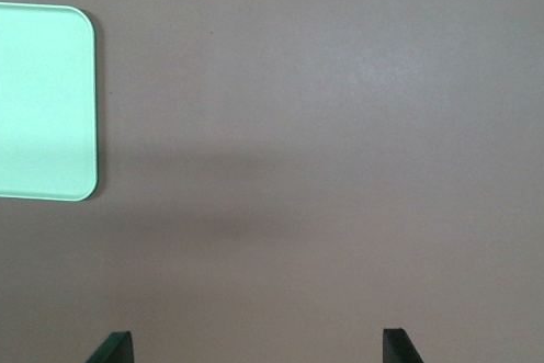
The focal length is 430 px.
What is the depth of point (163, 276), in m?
0.634
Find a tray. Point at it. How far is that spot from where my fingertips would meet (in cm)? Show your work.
Where the fingertips would meet: at (258, 336), depth: about 16.4 cm
Tray: at (14, 89), depth: about 58.3 cm
Ahead = object depth - fingertip depth = 58.3 - 16.4 = 41.9 cm
Right of the fingertips: about -36.6 cm
Down from the fingertips: about -18.8 cm
Total distance = sqrt(ahead^2 + right^2 + down^2) = sqrt(41.9^2 + (-36.6)^2 + (-18.8)^2) = 58.7 cm
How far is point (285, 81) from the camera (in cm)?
57.6
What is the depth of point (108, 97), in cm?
58.6
